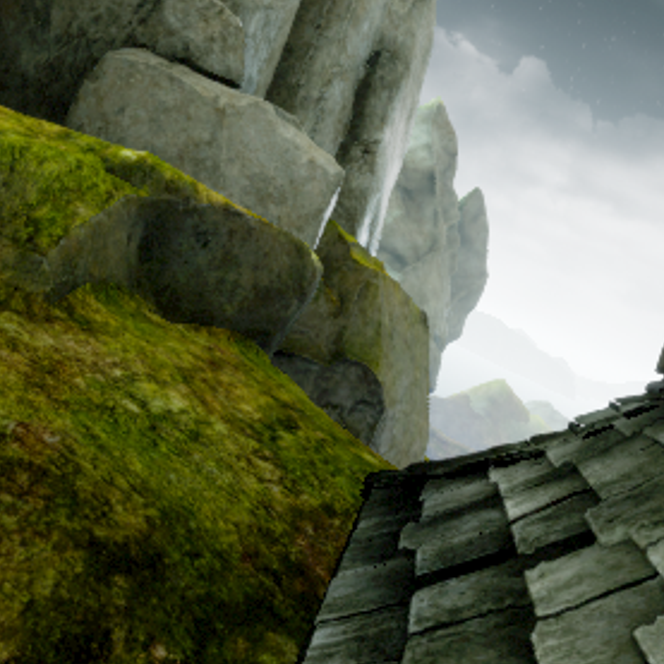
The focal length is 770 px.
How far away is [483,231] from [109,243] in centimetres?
7602

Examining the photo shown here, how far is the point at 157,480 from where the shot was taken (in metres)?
3.82

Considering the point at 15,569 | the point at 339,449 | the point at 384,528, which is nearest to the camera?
the point at 15,569

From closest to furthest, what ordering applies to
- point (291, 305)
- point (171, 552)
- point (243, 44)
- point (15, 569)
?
point (15, 569)
point (171, 552)
point (291, 305)
point (243, 44)

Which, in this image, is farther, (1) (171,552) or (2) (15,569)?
(1) (171,552)

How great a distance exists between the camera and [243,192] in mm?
10866

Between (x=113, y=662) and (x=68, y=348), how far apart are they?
2188 mm

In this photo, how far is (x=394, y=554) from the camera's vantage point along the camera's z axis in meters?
3.56

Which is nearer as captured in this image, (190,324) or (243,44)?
(190,324)

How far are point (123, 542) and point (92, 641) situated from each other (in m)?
0.50

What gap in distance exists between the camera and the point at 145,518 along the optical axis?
3497mm

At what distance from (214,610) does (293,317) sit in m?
4.10

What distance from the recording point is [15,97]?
39.3 ft

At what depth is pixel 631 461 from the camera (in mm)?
3352

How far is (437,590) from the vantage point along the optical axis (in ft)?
9.56

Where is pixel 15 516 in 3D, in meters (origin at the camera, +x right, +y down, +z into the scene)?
(-1.25, 0.71, 3.03)

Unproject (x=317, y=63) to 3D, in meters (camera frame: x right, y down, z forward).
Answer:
(-0.35, -5.91, 16.12)

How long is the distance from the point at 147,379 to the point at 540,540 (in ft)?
8.64

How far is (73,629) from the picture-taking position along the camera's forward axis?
2.80m

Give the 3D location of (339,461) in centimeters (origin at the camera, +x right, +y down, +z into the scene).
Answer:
(2, 85, 548)

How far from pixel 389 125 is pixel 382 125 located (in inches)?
24.2

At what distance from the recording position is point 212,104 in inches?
432

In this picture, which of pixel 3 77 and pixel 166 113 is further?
pixel 3 77
